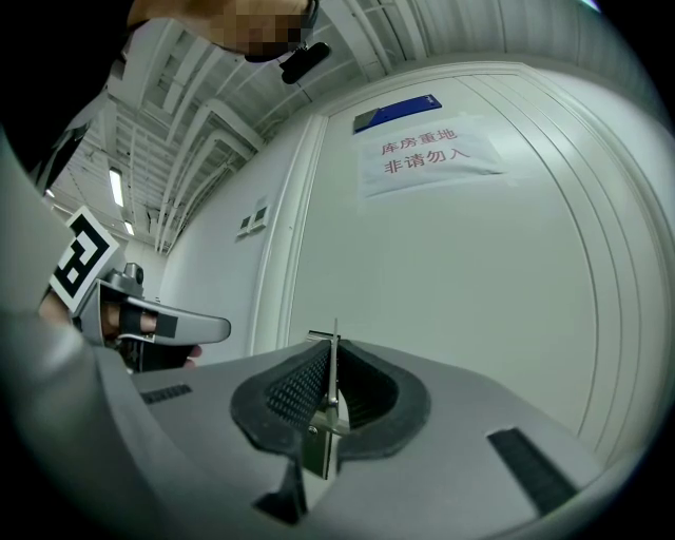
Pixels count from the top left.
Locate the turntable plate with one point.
No turntable plate visible.
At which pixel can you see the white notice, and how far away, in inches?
428,156, 11.0 inches
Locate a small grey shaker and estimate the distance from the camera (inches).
Small grey shaker not found.
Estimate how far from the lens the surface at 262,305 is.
14.5 inches.
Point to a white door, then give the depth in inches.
452,295, 7.9 inches
